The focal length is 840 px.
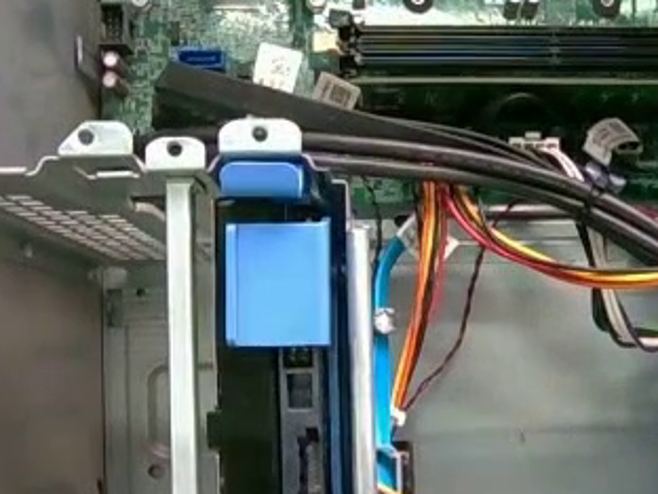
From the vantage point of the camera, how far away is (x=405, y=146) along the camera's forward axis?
0.26 m

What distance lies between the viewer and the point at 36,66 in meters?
0.27

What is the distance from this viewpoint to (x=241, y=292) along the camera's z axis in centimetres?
18.0

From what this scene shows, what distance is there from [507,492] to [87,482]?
157 millimetres

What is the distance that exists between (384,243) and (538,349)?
0.08 m

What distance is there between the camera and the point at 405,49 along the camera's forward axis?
0.32 m

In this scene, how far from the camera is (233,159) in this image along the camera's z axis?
186 millimetres

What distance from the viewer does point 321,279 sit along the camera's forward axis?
7.06 inches

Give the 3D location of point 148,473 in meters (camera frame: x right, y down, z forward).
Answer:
(-0.069, 0.088, 0.326)

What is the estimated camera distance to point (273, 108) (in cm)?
25.8

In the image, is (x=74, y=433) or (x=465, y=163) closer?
(x=465, y=163)

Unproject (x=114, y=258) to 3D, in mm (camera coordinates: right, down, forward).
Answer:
(-77, 5, 319)

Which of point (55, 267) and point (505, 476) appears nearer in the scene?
point (55, 267)

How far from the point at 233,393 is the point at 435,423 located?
162 mm

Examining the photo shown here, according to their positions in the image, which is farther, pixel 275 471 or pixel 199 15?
pixel 199 15

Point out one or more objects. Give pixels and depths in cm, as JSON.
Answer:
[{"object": "disk", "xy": [281, 281], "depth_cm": 17.9}]

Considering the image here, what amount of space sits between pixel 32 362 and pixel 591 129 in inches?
8.16

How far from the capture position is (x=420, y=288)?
0.26 meters
